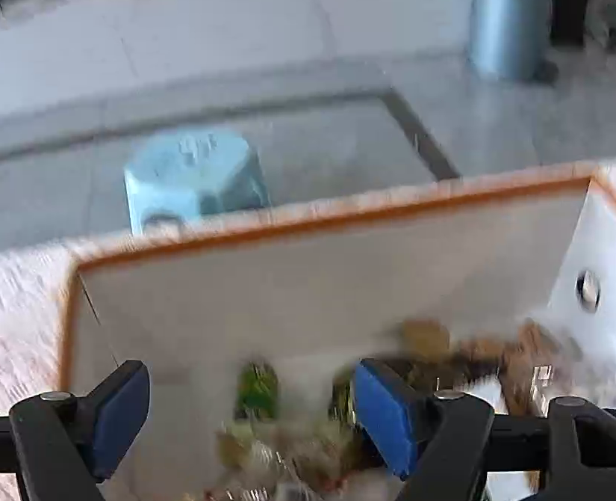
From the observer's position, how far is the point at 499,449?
9.5 centimetres

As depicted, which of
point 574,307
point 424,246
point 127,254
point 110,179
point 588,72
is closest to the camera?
point 127,254

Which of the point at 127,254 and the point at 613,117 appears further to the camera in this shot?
the point at 613,117

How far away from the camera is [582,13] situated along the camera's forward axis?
1606mm

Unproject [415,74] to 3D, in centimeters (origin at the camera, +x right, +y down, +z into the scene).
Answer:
(31.0, -49.2, 150.3)

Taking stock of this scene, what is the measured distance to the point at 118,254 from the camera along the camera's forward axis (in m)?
0.25

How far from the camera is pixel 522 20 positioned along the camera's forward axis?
1342 mm

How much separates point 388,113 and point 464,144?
21.6 centimetres

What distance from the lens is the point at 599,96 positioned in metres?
1.42

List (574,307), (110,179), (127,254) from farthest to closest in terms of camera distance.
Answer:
(110,179) → (574,307) → (127,254)

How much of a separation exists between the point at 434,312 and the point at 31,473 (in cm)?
28.7

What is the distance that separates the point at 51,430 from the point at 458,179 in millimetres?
1148

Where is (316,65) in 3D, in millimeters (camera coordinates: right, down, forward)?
(30, -531, 1549)

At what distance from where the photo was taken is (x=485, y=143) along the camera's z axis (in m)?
1.25

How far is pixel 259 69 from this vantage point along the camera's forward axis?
1.52m

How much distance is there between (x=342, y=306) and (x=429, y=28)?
1.44 metres

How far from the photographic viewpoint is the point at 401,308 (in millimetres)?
322

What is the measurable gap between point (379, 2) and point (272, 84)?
387 mm

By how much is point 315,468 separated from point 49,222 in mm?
1041

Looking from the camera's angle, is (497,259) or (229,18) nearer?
(497,259)

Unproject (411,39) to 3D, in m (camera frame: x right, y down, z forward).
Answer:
(0.312, -0.615, 1.541)

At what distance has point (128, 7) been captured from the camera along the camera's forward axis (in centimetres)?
131.2

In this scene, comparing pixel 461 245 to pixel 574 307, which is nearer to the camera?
pixel 461 245
